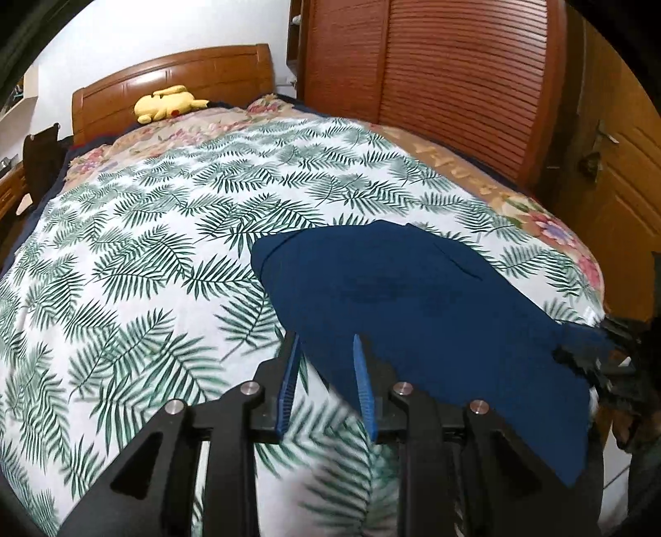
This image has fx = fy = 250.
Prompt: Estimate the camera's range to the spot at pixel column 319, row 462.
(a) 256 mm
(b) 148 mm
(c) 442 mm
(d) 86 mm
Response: (b) 148 mm

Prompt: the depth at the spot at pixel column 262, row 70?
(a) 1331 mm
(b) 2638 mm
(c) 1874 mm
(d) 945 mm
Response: (a) 1331 mm

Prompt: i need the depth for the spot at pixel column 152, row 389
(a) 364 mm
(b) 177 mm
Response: (b) 177 mm

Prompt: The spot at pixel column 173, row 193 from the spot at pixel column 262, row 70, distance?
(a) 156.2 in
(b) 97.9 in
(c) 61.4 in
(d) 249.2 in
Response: (c) 61.4 in

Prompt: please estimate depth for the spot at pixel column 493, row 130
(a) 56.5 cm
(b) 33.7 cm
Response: (a) 56.5 cm

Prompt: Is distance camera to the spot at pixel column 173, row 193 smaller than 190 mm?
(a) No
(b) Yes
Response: (a) No

